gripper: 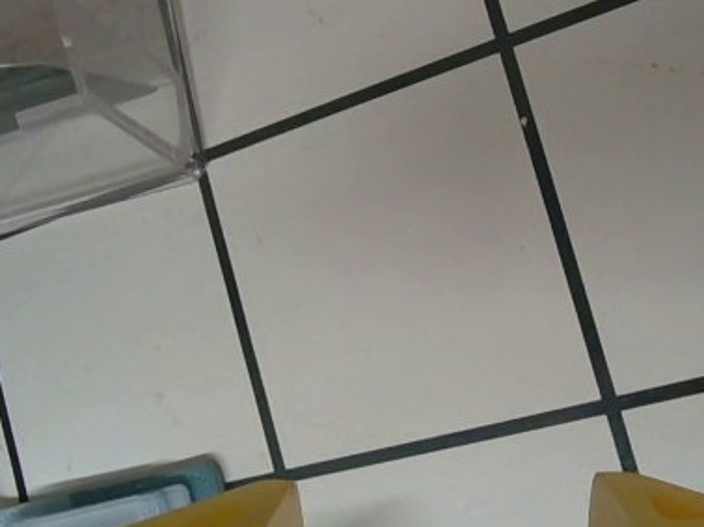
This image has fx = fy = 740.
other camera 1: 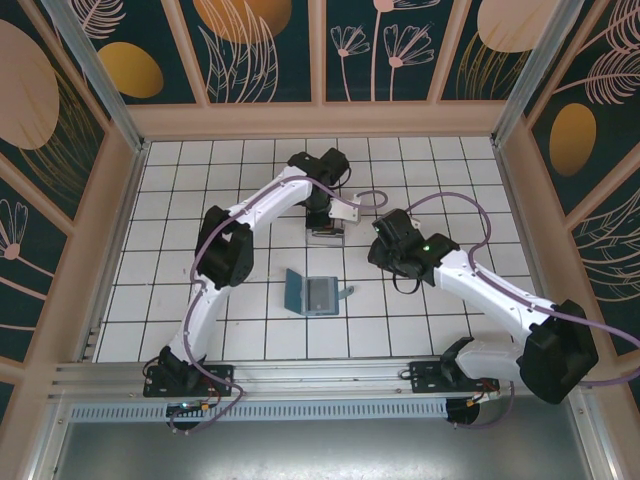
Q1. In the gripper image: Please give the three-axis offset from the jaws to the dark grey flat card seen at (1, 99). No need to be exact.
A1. 13 centimetres left, 1 centimetre up and 15 centimetres forward

